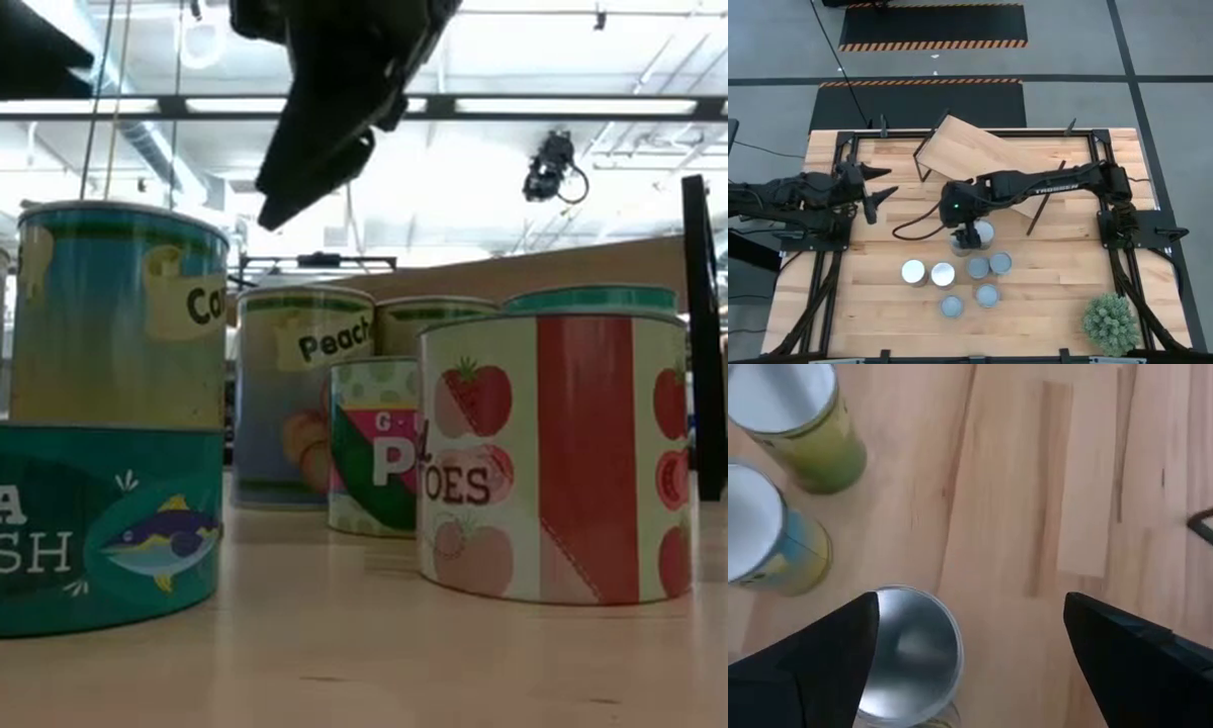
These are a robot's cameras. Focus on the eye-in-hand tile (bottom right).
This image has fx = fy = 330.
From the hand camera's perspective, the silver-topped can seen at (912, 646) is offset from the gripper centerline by 0.05 m down.
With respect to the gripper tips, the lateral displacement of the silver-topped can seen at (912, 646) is 0.03 m left.
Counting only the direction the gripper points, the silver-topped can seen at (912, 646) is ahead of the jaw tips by 0.04 m.
